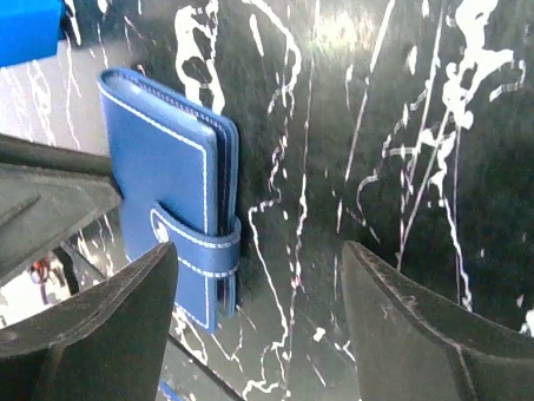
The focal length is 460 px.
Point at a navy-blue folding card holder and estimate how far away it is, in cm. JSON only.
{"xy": [175, 151], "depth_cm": 17.2}
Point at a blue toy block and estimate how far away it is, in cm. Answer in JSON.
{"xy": [5, 15], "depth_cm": 19.6}
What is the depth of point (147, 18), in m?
0.178
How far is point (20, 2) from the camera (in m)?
0.203
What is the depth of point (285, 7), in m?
0.130
